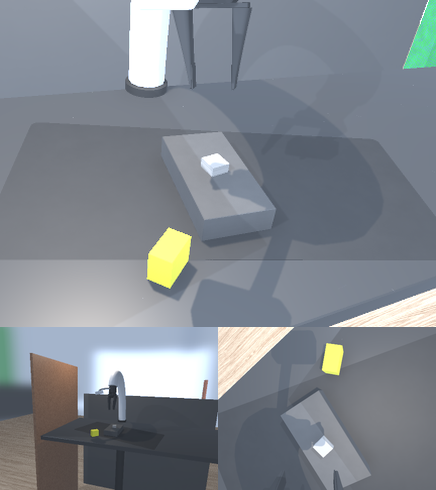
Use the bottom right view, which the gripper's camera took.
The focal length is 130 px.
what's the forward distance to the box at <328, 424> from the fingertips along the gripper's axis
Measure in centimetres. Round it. Estimated 14 centimetres.
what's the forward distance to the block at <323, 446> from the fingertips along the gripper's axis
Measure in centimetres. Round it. Estimated 12 centimetres.
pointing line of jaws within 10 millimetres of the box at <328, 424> No
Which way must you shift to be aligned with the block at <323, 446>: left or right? Should be right.
